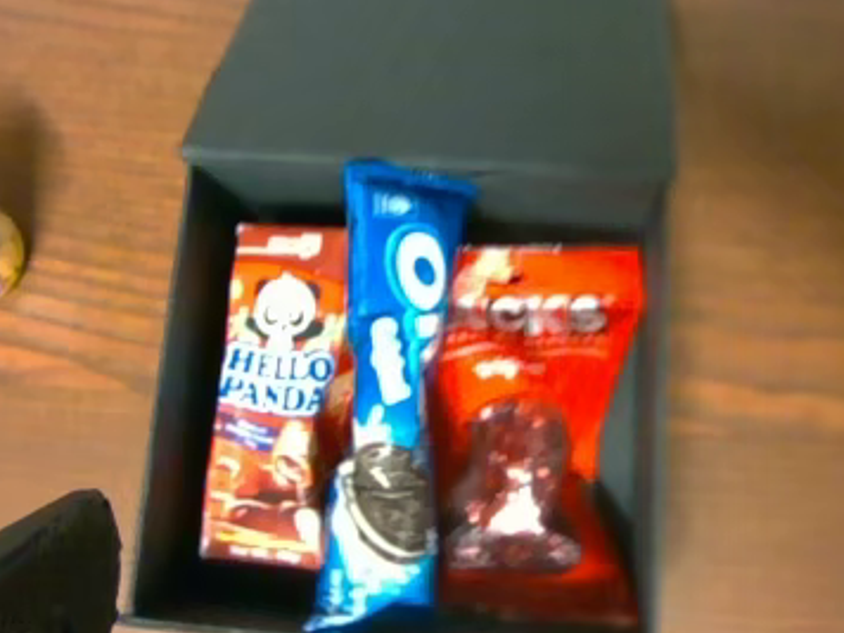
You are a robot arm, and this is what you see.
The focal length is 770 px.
### Is the packet at pixel [546, 297] left or right of the robot hand?
A. left B. right
B. right

### How far into the scene is the packet at pixel [546, 297], counting from the camera?
A. 18.8 cm B. 32.9 cm C. 10.7 cm
B. 32.9 cm

### how far ahead along the gripper direction is the Hello Panda box at pixel [283, 387]
A. 12.6 cm B. 29.9 cm C. 46.0 cm D. 19.4 cm
D. 19.4 cm

